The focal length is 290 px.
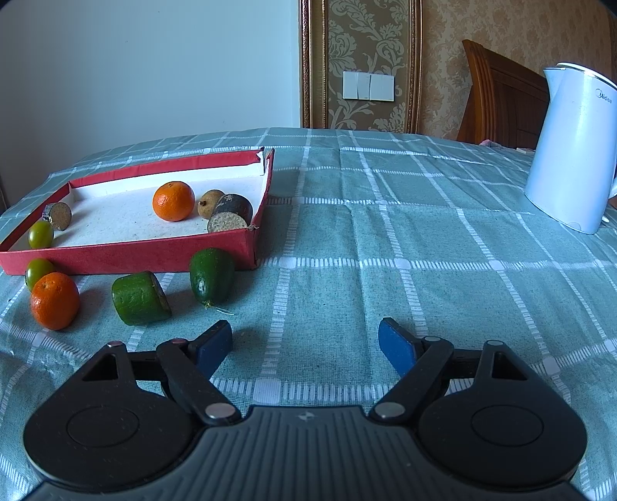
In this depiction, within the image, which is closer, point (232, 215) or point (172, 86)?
point (232, 215)

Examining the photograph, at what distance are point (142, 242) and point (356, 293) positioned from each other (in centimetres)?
15.6

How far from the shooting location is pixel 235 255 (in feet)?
0.659

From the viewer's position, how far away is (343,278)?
0.667ft

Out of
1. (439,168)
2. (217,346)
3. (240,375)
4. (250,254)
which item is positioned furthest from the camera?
(439,168)

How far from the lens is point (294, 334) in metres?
0.163

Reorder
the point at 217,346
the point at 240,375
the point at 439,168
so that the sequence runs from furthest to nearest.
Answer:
1. the point at 439,168
2. the point at 240,375
3. the point at 217,346

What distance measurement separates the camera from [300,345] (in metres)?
0.157

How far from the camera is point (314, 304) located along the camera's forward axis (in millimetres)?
183

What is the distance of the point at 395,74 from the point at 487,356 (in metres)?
0.954

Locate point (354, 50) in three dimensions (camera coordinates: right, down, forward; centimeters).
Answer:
(14.8, -62.0, 69.6)

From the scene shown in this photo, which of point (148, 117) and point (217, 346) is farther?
point (148, 117)

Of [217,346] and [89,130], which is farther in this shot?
[89,130]

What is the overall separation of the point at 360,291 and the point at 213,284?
9.6cm

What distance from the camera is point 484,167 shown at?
443 mm

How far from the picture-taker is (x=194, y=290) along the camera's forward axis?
174mm

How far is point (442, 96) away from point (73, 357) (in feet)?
3.966

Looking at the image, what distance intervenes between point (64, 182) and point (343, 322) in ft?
2.132

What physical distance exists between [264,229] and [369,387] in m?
0.169

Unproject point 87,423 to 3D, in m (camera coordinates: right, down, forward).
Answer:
(-0.048, 0.037, 0.042)

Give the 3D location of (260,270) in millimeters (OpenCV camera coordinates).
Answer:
(-33, 10, 211)

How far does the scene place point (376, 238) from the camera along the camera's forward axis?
0.794 feet

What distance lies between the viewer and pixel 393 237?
0.248 meters
